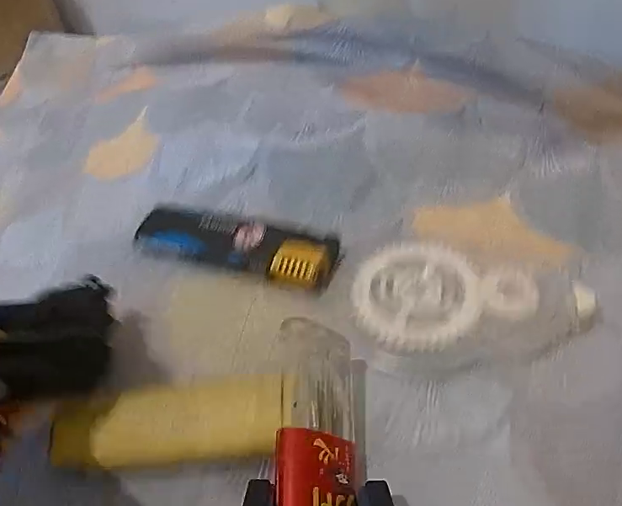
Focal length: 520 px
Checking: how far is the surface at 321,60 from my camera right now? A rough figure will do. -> 26 centimetres.
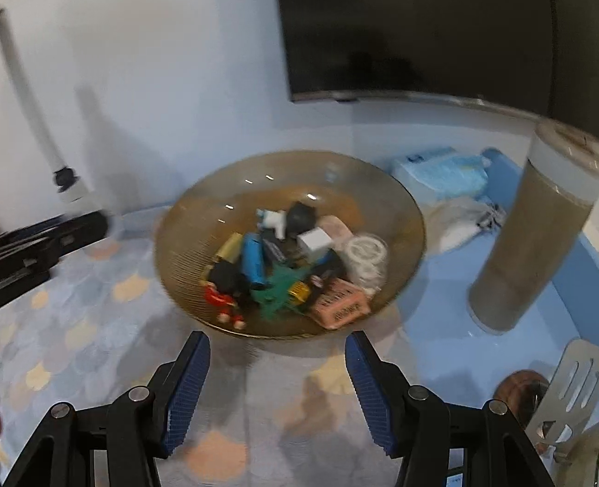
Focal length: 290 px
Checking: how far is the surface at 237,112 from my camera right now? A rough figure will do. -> 37 centimetres.
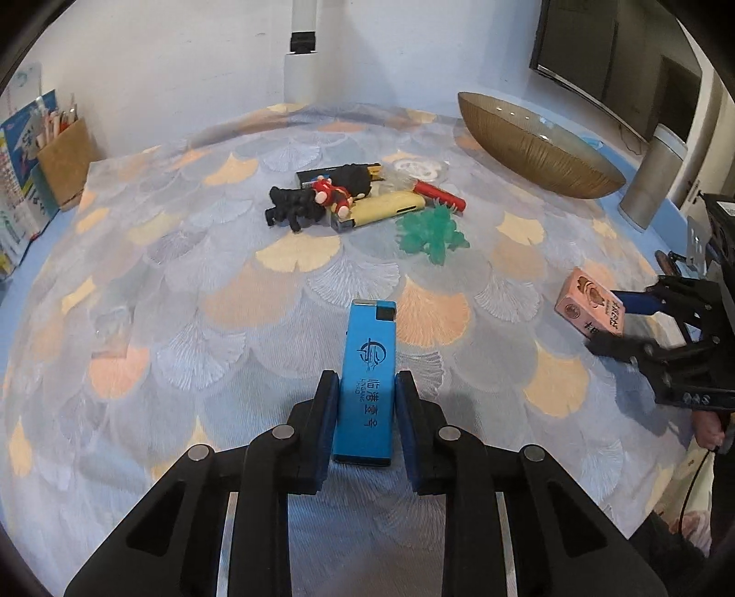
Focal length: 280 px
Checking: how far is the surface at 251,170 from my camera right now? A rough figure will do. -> 23 centimetres.
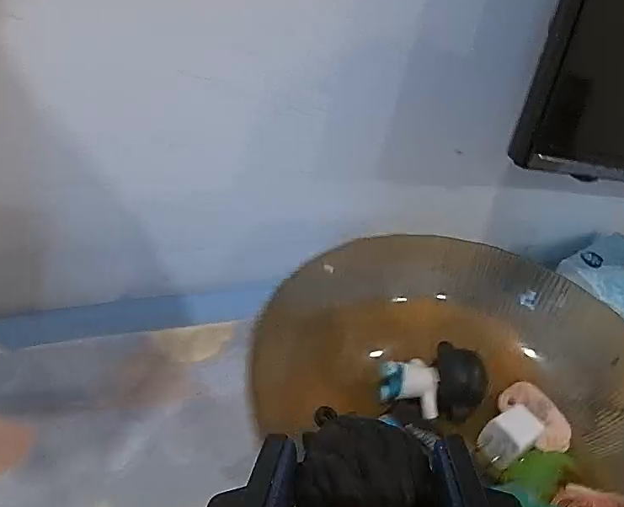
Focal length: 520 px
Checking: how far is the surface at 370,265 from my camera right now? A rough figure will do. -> 32 centimetres.
